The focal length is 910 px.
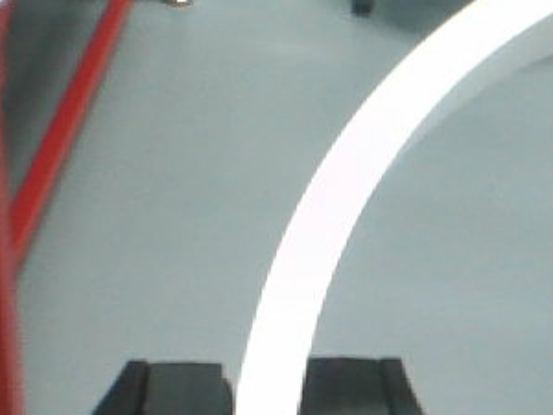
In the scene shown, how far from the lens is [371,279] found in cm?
161.0

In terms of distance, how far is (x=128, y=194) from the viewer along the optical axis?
5.609ft

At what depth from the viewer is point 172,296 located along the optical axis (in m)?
1.532

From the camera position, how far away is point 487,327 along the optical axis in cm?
155.2

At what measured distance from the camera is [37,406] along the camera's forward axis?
1.333 m

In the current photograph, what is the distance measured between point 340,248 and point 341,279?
1.495 metres

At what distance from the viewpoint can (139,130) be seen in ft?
6.118

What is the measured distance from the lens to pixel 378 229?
1.707 metres

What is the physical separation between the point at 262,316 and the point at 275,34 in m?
2.149

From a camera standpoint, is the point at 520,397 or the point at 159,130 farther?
the point at 159,130

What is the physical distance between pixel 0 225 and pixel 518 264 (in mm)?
1025

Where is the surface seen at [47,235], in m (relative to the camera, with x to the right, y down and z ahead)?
(-0.405, 0.049, 1.607)

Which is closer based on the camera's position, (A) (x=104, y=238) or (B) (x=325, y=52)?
(A) (x=104, y=238)

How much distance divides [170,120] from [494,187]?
2.209 ft

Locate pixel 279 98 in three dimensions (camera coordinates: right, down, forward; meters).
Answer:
(0.006, -0.240, 2.003)

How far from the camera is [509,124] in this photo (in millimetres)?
2014

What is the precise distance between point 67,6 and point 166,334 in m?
1.075

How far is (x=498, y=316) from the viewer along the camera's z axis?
1573mm

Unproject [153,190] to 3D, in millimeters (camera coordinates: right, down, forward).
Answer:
(-233, -31, 1726)

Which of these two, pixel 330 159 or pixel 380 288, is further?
pixel 380 288

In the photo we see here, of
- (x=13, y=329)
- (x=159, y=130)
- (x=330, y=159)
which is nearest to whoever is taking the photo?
(x=330, y=159)

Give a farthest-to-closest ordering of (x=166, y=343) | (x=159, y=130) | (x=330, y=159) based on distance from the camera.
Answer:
(x=159, y=130)
(x=166, y=343)
(x=330, y=159)

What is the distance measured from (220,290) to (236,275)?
0.153 feet
